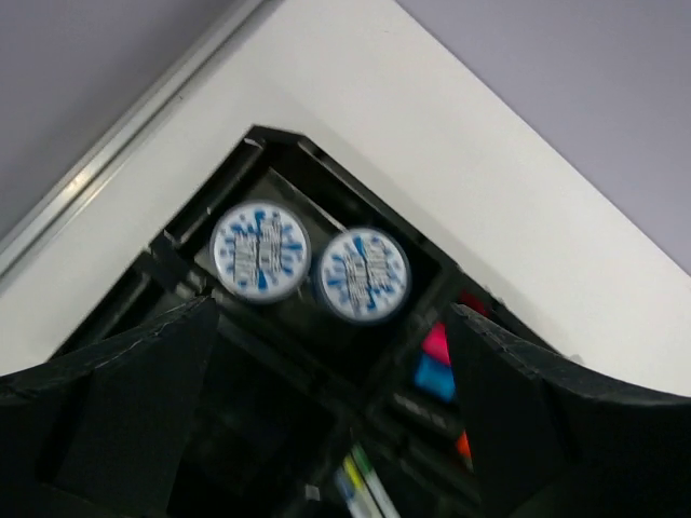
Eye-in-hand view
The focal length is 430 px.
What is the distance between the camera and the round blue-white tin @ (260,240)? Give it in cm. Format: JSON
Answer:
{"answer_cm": 27.1}
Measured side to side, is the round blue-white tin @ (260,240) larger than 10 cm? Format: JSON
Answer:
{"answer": false}
